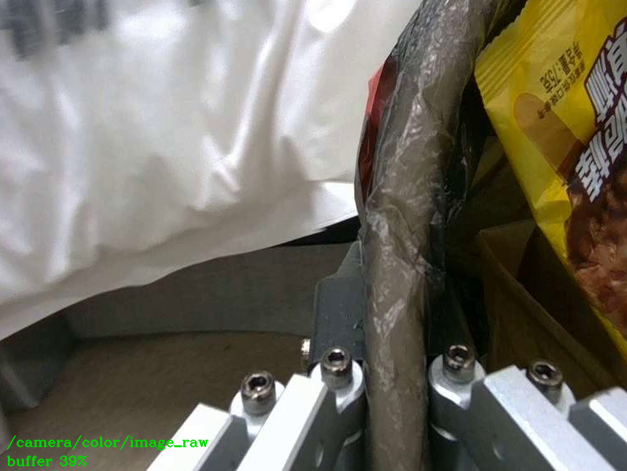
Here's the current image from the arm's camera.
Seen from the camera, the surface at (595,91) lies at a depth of 12 centimeters.
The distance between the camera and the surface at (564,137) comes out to 12 centimeters.
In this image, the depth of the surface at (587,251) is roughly 13 centimeters.
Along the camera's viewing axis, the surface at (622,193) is 12 centimeters out.
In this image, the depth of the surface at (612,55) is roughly 11 centimeters.
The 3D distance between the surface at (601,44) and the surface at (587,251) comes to 5 centimeters.
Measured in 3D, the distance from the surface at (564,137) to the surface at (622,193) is 2 centimeters.
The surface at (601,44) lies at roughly 11 centimeters from the camera.
